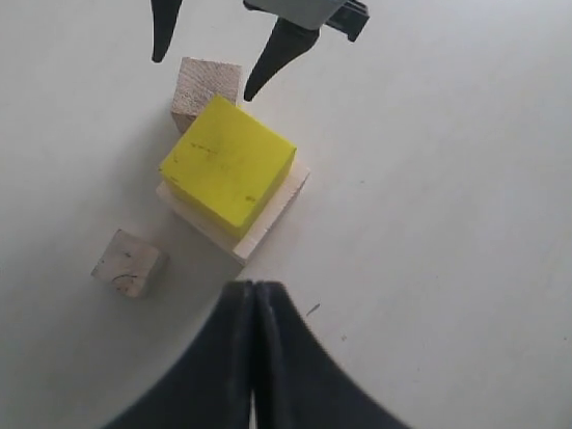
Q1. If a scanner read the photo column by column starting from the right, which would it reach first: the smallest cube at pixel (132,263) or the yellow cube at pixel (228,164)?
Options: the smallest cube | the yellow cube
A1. the yellow cube

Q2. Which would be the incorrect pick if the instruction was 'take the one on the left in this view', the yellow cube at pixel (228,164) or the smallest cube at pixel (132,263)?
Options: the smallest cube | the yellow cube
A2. the yellow cube

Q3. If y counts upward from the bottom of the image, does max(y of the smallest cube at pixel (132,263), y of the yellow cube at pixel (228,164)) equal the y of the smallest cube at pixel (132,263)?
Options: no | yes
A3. no

